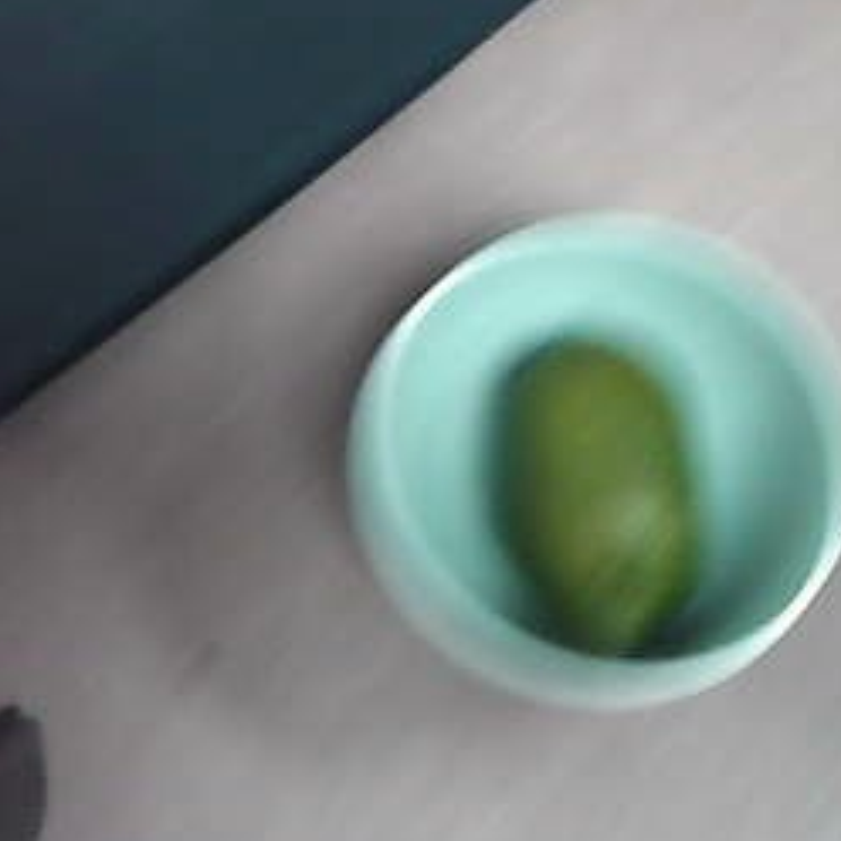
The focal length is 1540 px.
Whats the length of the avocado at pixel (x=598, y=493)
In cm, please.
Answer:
8.2
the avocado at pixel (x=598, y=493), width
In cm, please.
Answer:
5.0
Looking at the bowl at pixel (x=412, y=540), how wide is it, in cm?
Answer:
12.1
